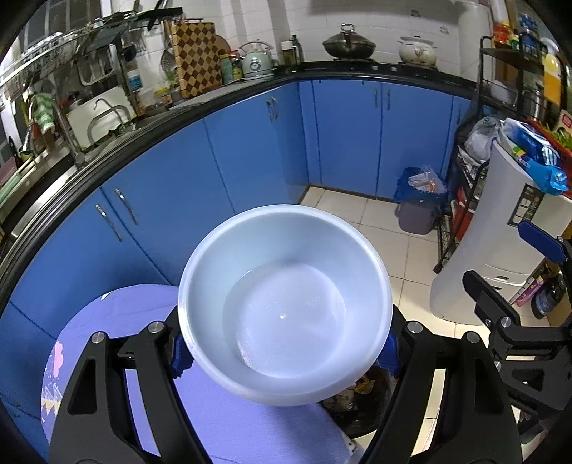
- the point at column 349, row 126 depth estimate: 1.08 m.
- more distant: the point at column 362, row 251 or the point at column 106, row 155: The point at column 106, row 155.
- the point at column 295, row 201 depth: 1.34 m.
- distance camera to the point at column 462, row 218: 0.64 m.
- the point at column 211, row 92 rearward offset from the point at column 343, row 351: 0.73 m.
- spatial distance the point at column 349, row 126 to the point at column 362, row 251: 1.19 m.
